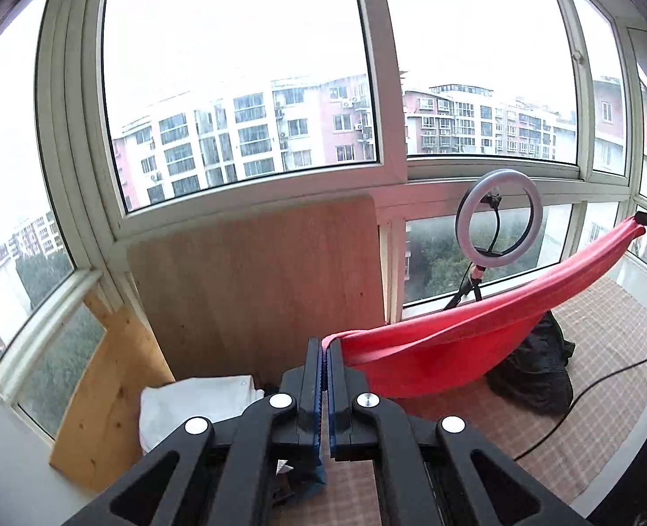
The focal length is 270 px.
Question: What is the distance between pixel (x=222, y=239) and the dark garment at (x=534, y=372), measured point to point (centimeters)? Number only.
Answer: 80.0

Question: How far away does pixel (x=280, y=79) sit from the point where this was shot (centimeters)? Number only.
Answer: 47.7

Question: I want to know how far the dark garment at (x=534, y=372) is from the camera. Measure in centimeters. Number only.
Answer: 48.3

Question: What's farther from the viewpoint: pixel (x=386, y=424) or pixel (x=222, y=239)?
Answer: pixel (x=222, y=239)

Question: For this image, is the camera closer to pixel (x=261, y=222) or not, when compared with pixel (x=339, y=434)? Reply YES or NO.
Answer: NO.

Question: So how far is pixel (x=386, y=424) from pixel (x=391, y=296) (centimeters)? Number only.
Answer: 70.9

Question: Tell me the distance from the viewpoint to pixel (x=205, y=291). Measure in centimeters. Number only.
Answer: 57.3

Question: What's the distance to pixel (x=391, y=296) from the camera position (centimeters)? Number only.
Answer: 74.9

